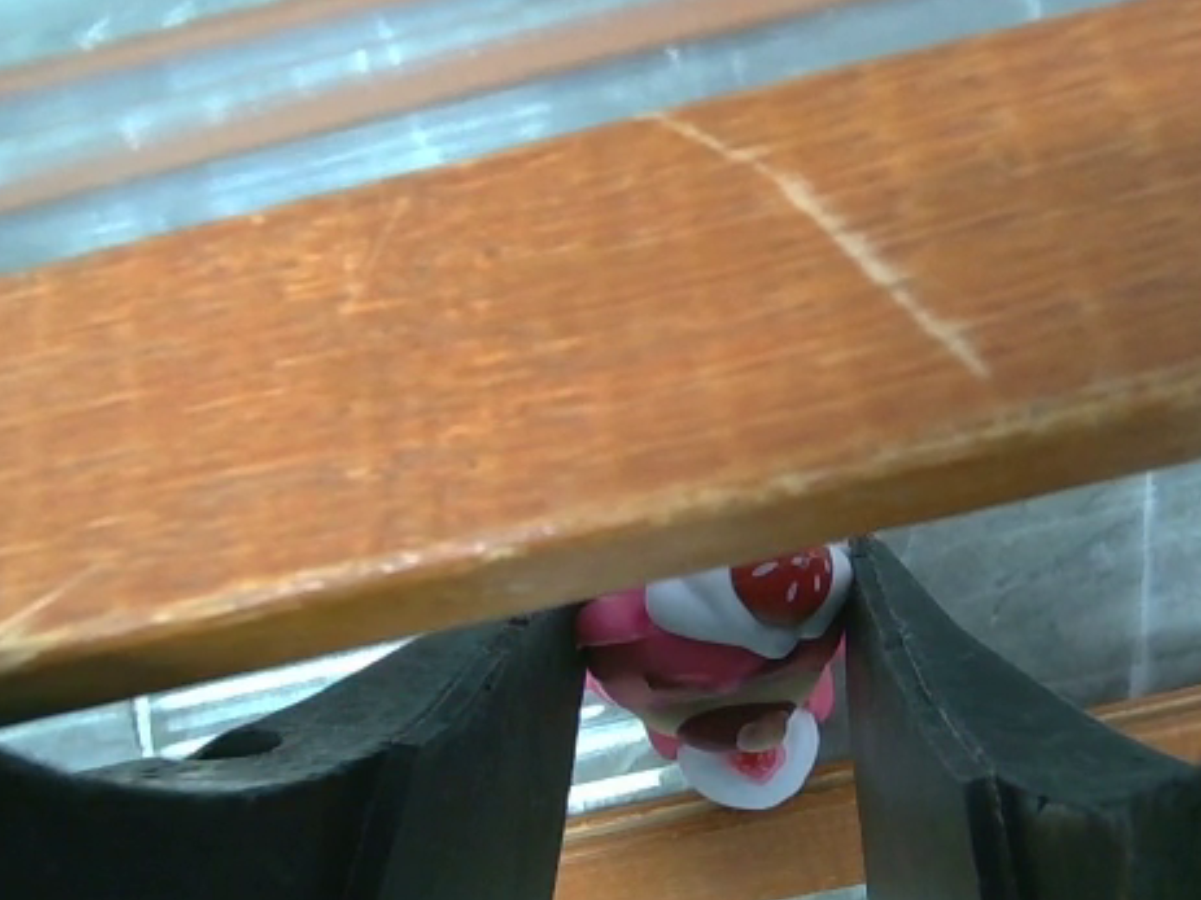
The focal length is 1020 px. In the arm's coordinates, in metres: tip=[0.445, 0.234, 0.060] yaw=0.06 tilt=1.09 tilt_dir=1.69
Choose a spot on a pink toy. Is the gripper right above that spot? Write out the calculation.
Pink toy: pixel (717, 657)
Spot straight below the gripper: (755, 588)
Gap right in the image ≈ 0.005 m, ignoring height (the point only appears left of the landing spot because of the viewpoint)
Gap up in the image ≈ -0.013 m
Image right, in the arm's axes = (cos(yaw), sin(yaw)) = (cos(0.06), sin(0.06)) = (0.998, 0.060)
Image up, in the arm's axes = (-sin(yaw), cos(yaw)) = (-0.060, 0.998)
Move = gap right × image right + gap up × image up = 0.005 × (0.998, 0.060) + (-0.013) × (-0.060, 0.998) = (0.006, -0.013) m
New position = tip + move = (0.445, 0.234) + (0.006, -0.013) = (0.451, 0.221) m
Distance to move = √(0.006² + (-0.013)²) = 0.014 m
Lined up (within 0.02 m)? 0.014 < 0.02, so yes
